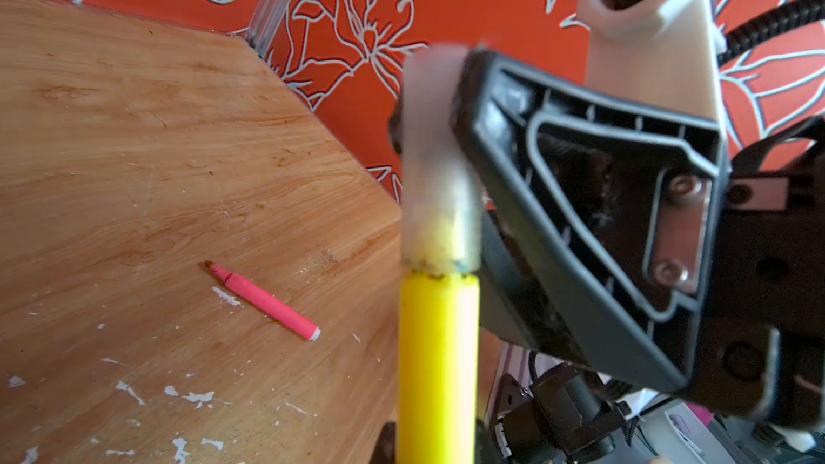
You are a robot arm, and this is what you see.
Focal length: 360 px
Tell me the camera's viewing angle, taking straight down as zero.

62 degrees

